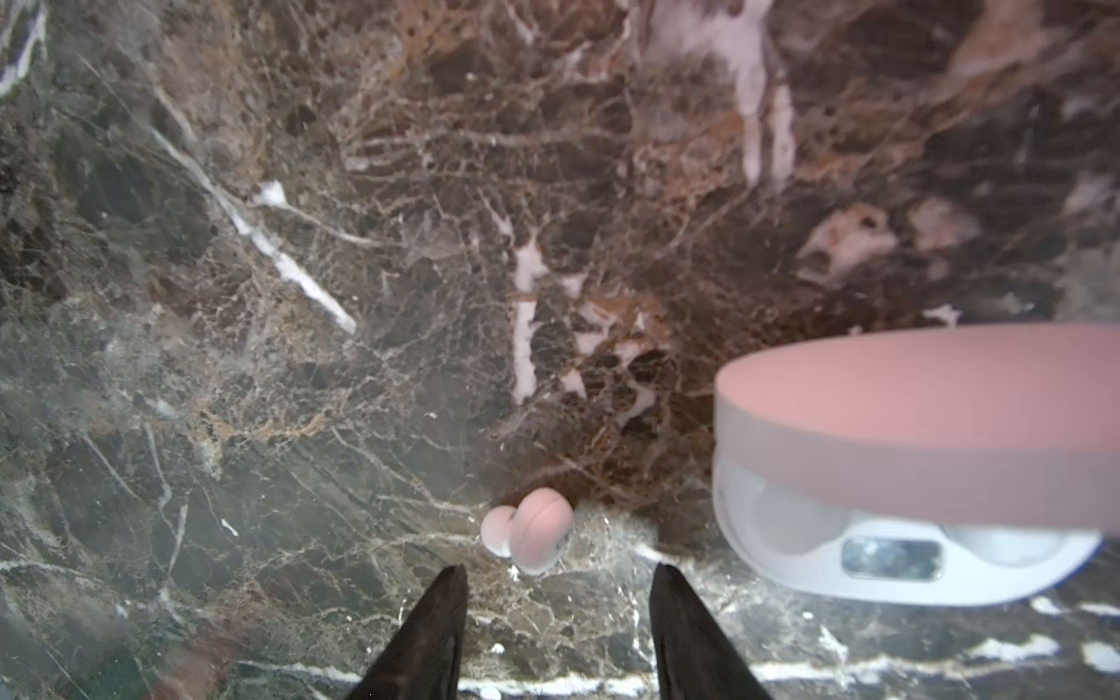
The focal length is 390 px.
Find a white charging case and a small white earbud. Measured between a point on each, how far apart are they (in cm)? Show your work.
White charging case: pixel (897, 546), depth ~ 7.3 cm
Small white earbud: pixel (532, 538), depth ~ 9.8 cm
Gap in the image plane ~ 7.0 cm
Depth gap = 9.8 - 7.3 = 2.5 cm
Straight-line distance = sqrt(gap in the image plane**2 + depth gap**2) = sqrt(7.0**2 + 2.5**2) = 7.4 cm
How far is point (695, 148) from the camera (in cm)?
8.1
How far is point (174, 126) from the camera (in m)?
0.116
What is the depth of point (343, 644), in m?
0.155
